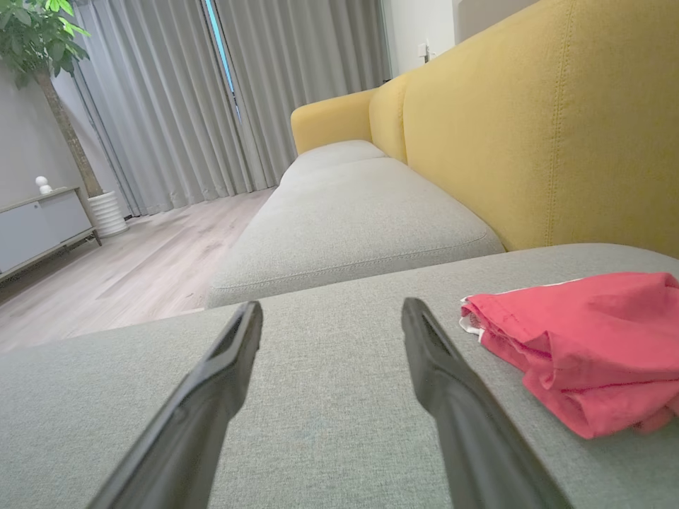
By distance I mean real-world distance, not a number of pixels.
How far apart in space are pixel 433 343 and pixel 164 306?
1.538 meters

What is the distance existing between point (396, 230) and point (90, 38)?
13.059 ft

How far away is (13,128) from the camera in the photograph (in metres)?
2.512

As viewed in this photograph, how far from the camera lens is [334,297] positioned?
1.360 feet

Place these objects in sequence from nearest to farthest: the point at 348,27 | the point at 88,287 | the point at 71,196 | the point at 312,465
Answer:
1. the point at 312,465
2. the point at 88,287
3. the point at 71,196
4. the point at 348,27

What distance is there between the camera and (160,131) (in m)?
3.475

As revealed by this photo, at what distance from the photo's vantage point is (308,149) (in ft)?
9.133

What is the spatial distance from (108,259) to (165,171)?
1.599 metres

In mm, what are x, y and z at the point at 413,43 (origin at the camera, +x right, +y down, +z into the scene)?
(470, -1348, 2343)

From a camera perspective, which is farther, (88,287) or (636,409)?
(88,287)

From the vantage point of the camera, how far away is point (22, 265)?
2010mm

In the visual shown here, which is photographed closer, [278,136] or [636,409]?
[636,409]

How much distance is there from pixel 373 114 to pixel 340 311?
7.245 feet

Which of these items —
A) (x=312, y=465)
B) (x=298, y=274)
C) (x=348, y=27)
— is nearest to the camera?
(x=312, y=465)

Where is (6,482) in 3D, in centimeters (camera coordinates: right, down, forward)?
(-24.5, 16.6, 22.3)

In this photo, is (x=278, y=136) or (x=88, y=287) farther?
(x=278, y=136)

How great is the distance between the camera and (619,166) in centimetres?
50.3

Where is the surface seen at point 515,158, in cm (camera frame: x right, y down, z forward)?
(28.5, -15.5, 58.5)

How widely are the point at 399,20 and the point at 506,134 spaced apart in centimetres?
245.8

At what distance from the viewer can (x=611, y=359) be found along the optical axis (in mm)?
178

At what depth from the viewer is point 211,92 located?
3375 millimetres

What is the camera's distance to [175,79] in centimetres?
332.9

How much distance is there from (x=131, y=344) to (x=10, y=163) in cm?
307.0
